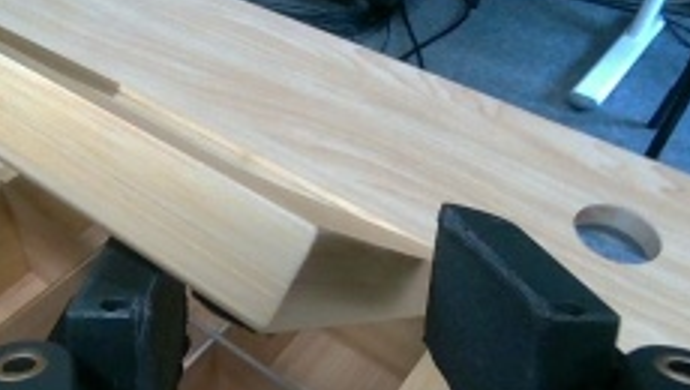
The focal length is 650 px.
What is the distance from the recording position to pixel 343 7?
5.800 ft

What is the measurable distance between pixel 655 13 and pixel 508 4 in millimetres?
359

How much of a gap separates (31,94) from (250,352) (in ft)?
0.784

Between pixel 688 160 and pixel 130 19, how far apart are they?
1245 millimetres

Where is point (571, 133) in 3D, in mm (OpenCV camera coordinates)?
(157, -43, 493)

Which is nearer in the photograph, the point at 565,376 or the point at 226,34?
the point at 565,376

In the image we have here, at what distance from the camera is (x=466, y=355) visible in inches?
3.67

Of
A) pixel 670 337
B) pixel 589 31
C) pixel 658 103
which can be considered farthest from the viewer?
pixel 589 31

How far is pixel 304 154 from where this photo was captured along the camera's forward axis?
0.447 metres

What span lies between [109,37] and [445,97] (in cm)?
27.8

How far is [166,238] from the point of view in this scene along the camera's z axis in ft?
0.247

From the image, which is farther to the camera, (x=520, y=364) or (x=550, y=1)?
(x=550, y=1)

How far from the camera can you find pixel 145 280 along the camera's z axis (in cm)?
7.6

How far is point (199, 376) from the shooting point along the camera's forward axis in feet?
0.829

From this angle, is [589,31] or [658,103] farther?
[589,31]

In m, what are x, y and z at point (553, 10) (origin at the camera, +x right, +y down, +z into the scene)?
(0.542, -0.489, 1.865)

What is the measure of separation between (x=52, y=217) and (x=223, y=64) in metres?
0.239

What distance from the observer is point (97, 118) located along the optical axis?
8.0 centimetres

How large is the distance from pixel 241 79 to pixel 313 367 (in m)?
0.262

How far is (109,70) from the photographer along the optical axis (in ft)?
1.625

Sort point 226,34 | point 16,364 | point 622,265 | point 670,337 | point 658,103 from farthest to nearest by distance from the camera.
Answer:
point 658,103 > point 226,34 > point 622,265 > point 670,337 > point 16,364

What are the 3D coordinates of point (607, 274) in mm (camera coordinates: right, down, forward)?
(147, 46, 398)

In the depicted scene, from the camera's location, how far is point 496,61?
1665 millimetres
